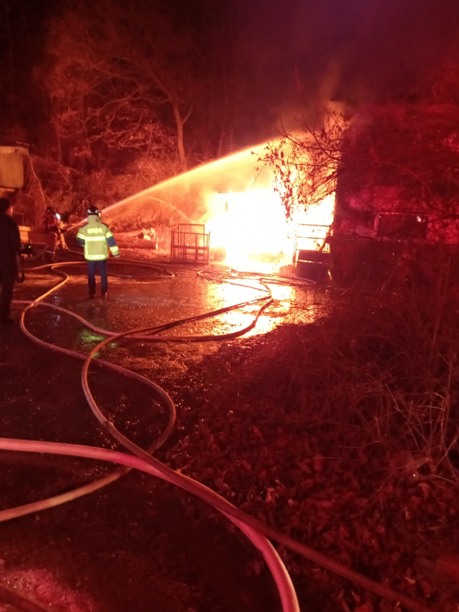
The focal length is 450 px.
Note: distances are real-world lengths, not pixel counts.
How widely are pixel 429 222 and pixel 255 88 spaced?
2159cm

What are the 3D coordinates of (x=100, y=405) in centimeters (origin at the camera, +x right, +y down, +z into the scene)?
(-127, 98, 449)

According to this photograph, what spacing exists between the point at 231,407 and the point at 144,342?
8.06ft

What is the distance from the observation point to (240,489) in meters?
3.26

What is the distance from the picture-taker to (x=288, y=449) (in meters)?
3.67

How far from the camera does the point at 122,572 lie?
8.36 ft

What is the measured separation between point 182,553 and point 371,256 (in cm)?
380

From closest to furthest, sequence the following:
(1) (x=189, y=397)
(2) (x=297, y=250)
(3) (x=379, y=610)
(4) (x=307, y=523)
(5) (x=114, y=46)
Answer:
(3) (x=379, y=610) → (4) (x=307, y=523) → (1) (x=189, y=397) → (2) (x=297, y=250) → (5) (x=114, y=46)

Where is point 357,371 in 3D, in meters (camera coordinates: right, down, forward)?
(1.20, 0.61, 4.24)

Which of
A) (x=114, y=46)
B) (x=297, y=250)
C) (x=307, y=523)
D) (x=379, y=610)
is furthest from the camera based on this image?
(x=114, y=46)

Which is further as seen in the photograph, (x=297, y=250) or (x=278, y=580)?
(x=297, y=250)

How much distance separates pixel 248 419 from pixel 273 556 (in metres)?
1.66

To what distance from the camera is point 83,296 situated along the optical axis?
907 centimetres

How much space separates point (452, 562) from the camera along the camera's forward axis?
2.68 metres

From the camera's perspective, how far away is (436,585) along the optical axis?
99.0 inches

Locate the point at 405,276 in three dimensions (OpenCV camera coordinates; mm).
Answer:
(1917, -315, 4890)

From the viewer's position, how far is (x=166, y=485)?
10.8ft

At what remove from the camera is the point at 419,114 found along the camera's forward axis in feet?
13.7

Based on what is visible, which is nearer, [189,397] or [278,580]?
[278,580]

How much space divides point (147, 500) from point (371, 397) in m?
2.19

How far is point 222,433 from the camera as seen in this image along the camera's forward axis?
3.96 metres

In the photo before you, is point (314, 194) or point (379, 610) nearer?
point (379, 610)

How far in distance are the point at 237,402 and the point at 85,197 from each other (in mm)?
20440
